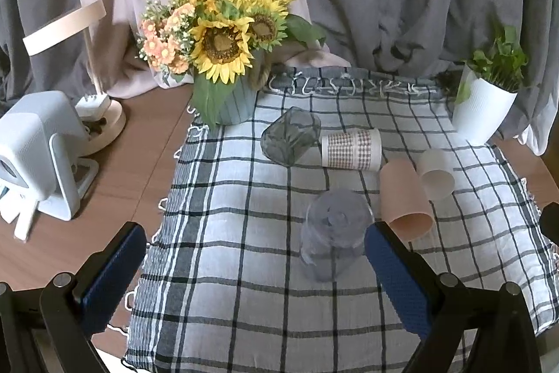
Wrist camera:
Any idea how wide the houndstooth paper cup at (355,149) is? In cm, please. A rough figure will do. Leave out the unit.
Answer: 6
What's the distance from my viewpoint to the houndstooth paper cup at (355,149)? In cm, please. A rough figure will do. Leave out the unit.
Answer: 38
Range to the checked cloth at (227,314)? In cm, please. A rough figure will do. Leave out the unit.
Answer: 27
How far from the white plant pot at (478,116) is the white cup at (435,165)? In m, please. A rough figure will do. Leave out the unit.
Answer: 0.22
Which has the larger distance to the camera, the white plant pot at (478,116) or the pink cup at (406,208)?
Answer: white plant pot
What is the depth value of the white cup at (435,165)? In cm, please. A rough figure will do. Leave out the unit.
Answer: 34
